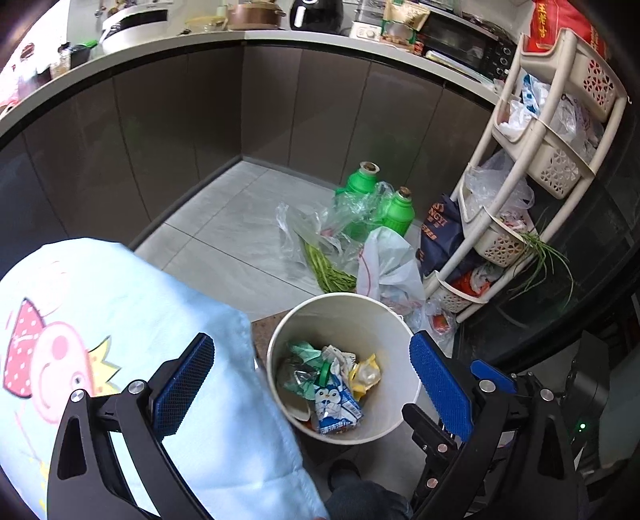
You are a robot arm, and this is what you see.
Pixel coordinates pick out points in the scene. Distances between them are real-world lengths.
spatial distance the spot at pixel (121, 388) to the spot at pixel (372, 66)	112 cm
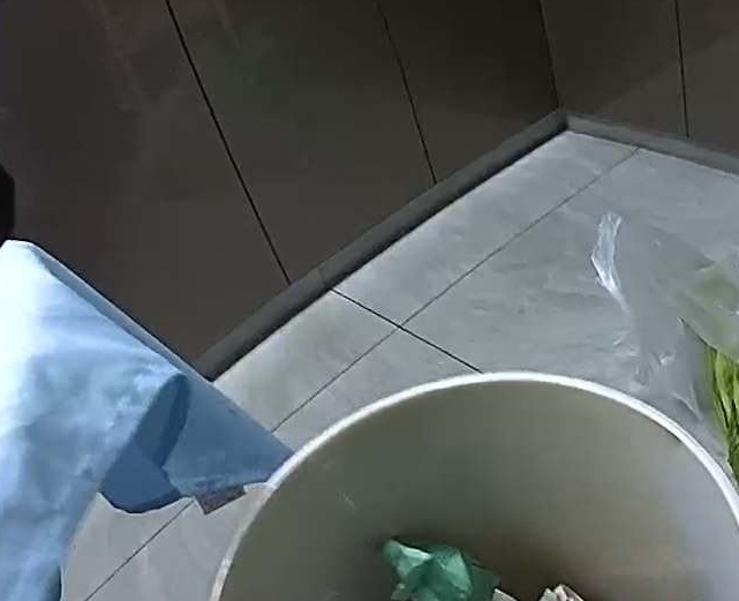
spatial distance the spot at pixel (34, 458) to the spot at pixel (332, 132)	100 cm
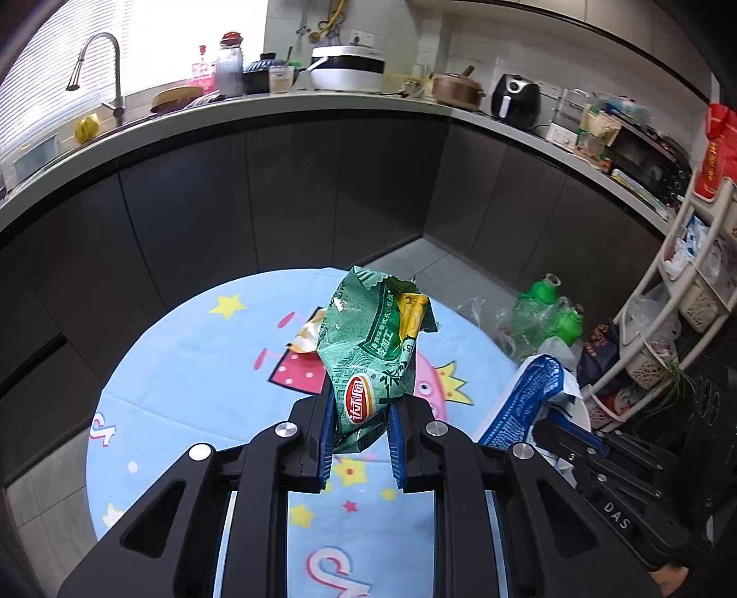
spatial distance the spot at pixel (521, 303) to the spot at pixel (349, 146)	85 cm
